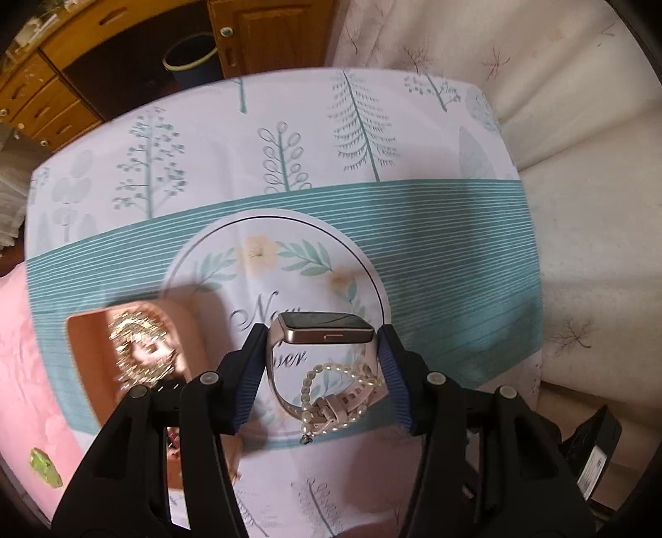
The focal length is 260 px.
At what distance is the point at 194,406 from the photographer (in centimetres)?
6.0

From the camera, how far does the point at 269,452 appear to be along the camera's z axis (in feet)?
0.622

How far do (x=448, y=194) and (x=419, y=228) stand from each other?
0.179 ft

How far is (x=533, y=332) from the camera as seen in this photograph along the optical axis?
244 mm

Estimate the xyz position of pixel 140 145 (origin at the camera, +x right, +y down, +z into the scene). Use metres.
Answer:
(-0.188, -0.116, 0.190)

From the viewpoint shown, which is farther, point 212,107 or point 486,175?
point 486,175

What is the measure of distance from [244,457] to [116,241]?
0.243 m

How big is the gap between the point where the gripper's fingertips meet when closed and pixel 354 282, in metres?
0.087

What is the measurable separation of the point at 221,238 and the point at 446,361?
0.242 meters

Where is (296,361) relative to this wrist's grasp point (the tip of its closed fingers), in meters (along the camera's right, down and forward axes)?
(-0.023, 0.051, 0.070)

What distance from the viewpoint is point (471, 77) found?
28.3 centimetres

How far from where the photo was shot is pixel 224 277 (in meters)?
0.197

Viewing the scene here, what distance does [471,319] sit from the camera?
22.8 centimetres

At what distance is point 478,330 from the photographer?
22.9 cm

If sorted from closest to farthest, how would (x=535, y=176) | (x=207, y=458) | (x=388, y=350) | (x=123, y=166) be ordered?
(x=207, y=458) → (x=388, y=350) → (x=123, y=166) → (x=535, y=176)

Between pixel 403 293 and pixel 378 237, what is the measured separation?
54 millimetres

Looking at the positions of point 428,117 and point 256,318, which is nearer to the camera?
point 256,318

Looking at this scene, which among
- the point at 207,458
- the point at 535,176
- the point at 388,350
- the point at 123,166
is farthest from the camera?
the point at 535,176

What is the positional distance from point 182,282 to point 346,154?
0.184 m

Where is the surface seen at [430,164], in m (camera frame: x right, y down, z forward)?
(0.108, -0.098, 0.232)

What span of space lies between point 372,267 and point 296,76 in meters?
0.214

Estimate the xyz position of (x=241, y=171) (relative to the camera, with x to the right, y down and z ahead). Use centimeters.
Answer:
(-7.2, -7.7, 20.4)

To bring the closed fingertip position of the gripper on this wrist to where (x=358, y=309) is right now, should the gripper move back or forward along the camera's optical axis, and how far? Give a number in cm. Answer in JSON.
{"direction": "forward", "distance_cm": 8.0}

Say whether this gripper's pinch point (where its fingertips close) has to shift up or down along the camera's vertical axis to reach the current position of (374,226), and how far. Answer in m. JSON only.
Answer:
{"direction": "up", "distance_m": 0.064}

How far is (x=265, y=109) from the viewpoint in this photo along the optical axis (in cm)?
21.1

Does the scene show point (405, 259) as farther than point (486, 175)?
No

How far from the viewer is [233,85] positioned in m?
0.208
